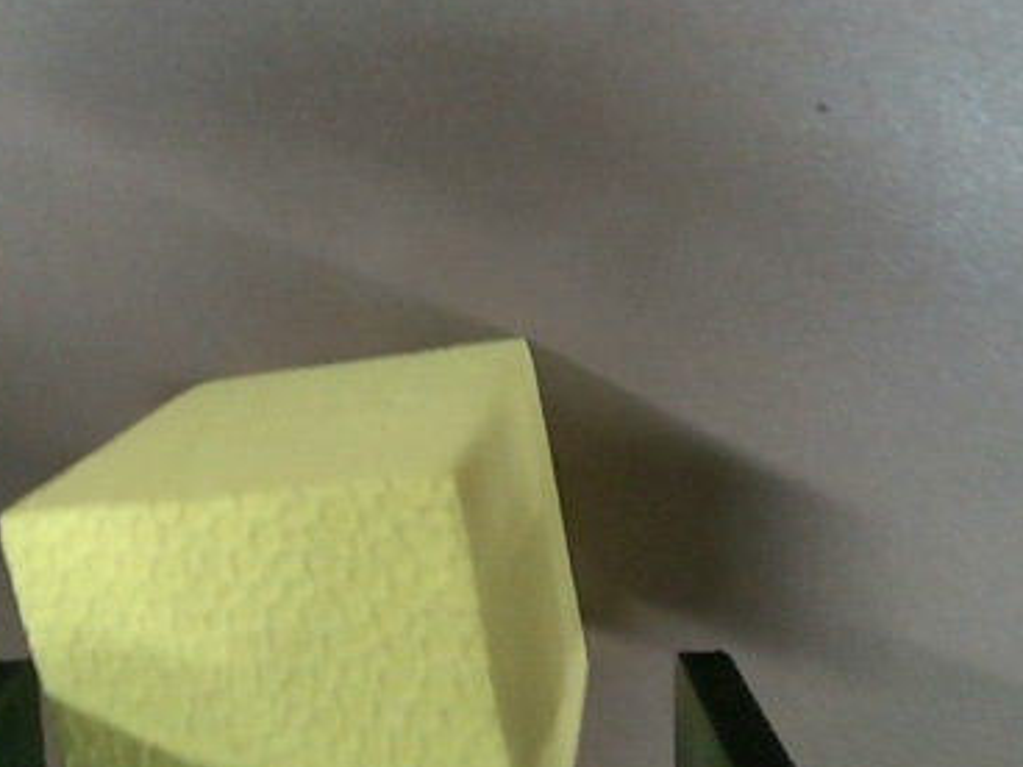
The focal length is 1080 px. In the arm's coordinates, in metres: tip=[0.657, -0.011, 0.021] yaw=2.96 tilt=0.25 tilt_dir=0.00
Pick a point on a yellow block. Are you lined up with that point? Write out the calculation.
Yellow block: at (301, 693)
Going straight down, the gripper lands at: (361, 670)
Error right in the image ≈ 0.005 m (measured parallel to the ground, though from here the point appears left of the landing spot)
Error up in the image ≈ 0.018 m (measured parallel to the ground, though from here the point appears below the landing spot)
Image right, in the arm's axes = (cos(yaw), sin(yaw)) = (cos(2.96), sin(2.96)) = (-0.984, 0.181)
Image up, in the arm's axes = (-sin(yaw), cos(yaw)) = (-0.181, -0.984)
Move = error right × image right + error up × image up = 0.005 × (-0.984, 0.181) + 0.018 × (-0.181, -0.984) = (-0.008, -0.017) m
Target = tip + move = (0.657, -0.011) + (-0.008, -0.017) = (0.649, -0.028) m
Length of the move = √((-0.008)² + (-0.017)²) = 0.019 m
Lined up (within 0.02 m)? 0.019 < 0.02, so yes
